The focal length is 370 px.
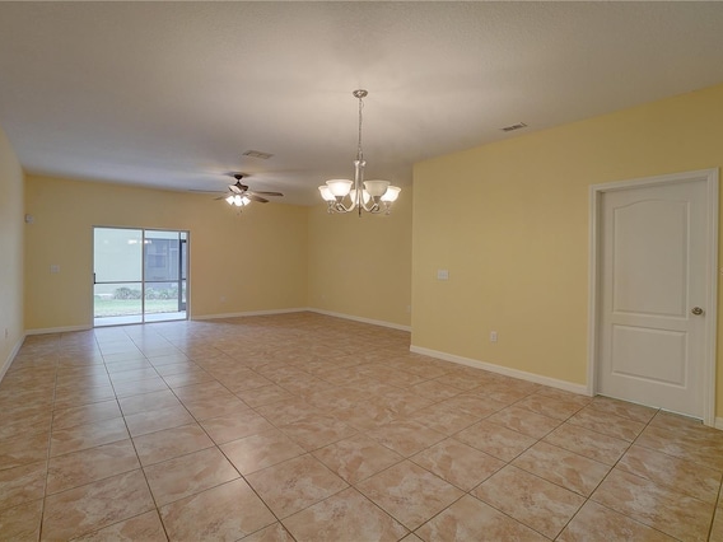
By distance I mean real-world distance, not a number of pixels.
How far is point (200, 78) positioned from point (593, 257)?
382 centimetres

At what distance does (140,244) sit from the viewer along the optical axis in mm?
7512

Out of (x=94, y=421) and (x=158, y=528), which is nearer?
(x=158, y=528)

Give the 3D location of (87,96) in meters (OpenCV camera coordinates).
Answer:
(-2.35, -1.50, 3.19)

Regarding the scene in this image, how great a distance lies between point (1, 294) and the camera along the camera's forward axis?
402cm

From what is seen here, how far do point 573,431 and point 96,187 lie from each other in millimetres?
8163

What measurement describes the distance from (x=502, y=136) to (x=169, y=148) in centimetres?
398

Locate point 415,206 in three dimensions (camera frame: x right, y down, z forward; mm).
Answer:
(764, -910, 5302)

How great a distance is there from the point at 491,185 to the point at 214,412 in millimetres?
3786

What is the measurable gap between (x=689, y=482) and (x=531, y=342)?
191cm

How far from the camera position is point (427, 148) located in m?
4.60

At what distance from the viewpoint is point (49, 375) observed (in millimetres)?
4128

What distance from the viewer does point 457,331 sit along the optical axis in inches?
190

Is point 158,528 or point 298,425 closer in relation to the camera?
point 158,528

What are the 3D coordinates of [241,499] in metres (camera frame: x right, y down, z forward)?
(-0.66, 1.25, 2.05)

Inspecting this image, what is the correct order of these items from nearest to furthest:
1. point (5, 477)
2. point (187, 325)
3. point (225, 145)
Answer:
point (5, 477) < point (225, 145) < point (187, 325)

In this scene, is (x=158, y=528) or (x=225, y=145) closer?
(x=158, y=528)

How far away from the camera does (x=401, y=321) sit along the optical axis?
288 inches

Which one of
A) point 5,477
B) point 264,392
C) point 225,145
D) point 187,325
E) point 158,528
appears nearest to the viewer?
point 158,528

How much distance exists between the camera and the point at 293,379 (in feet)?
13.5

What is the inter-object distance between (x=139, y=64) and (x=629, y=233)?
14.3ft

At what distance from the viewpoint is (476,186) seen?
4.58 m

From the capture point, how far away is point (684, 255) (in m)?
3.23
